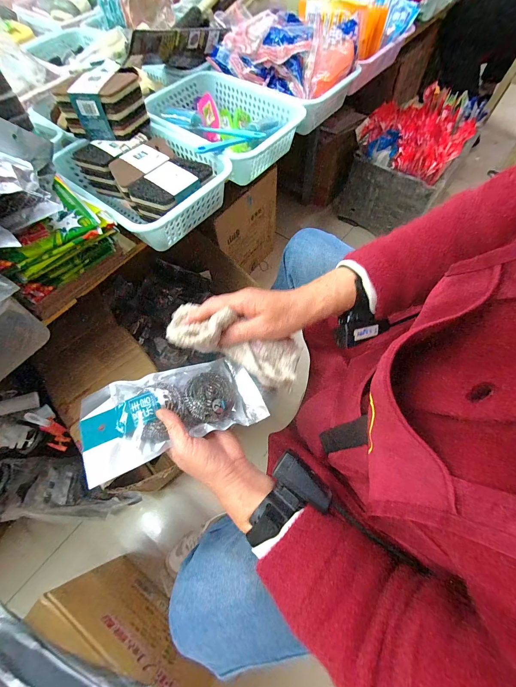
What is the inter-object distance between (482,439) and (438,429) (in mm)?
27

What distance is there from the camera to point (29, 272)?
1.240 ft

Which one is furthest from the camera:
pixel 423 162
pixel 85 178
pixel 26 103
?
pixel 423 162

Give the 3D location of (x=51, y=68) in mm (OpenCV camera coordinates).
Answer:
(-516, -687, 694)

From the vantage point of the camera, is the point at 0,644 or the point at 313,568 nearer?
the point at 313,568

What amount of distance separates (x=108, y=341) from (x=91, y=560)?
511 mm

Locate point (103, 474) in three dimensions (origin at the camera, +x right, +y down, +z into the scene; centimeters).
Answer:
(-16.4, 13.9, 29.4)

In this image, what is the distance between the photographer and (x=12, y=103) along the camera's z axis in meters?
0.47

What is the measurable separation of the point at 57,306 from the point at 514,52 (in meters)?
2.12

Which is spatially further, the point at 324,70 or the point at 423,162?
the point at 423,162

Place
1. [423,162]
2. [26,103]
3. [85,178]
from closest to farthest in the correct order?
[85,178], [26,103], [423,162]

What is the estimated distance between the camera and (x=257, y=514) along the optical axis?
0.963 ft

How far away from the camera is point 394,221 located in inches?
41.75

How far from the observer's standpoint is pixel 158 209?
1.554 feet

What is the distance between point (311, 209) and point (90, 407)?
1184 millimetres

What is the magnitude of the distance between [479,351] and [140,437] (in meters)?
0.33

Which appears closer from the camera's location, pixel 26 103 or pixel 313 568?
pixel 313 568

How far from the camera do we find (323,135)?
1.03 meters

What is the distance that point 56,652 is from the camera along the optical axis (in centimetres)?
39.8

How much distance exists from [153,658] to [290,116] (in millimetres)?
1048

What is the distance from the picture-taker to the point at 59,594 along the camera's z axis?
469 millimetres

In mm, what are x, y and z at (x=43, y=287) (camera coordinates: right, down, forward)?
(-319, -83, 413)

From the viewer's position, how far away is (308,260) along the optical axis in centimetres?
50.3
